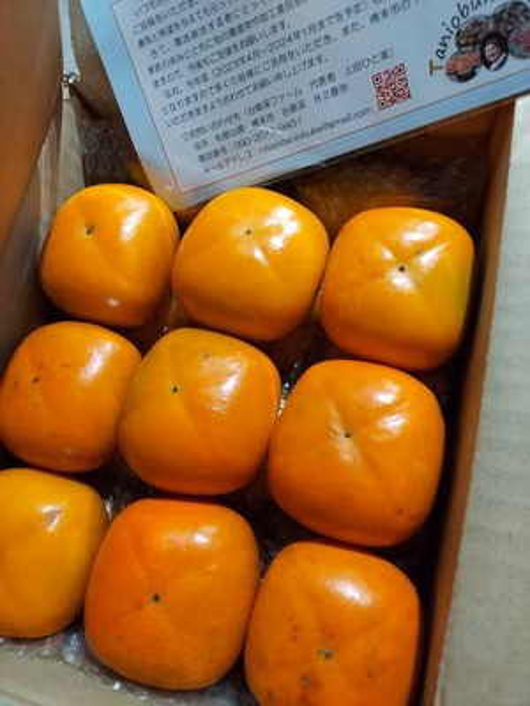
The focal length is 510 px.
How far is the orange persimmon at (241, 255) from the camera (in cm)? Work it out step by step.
Edge pixels: (173, 261), (327, 260)
True size ≈ 8.4 cm
Size in pixels = √((327 - 173)² + (261 - 260)²) = 154 px
Depth = focal length · true size / size in pixels = 510 · 8.4 / 154 = 27.8 cm
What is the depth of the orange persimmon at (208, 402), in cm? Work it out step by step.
Edge pixels: (199, 329), (199, 496)
True size ≈ 8.6 cm
Size in pixels = 496 - 329 = 167 px
Depth = focal length · true size / size in pixels = 510 · 8.6 / 167 = 26.3 cm
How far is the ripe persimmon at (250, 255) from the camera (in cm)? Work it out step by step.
Edge pixels: (275, 192), (225, 333)
True size ≈ 8.2 cm
Size in pixels = √((275 - 225)² + (333 - 192)²) = 150 px
Depth = focal length · true size / size in pixels = 510 · 8.2 / 150 = 27.9 cm
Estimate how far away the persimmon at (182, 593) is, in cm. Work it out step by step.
Edge pixels: (171, 498), (171, 689)
True size ≈ 9.1 cm
Size in pixels = 689 - 498 = 191 px
Depth = focal length · true size / size in pixels = 510 · 9.1 / 191 = 24.3 cm
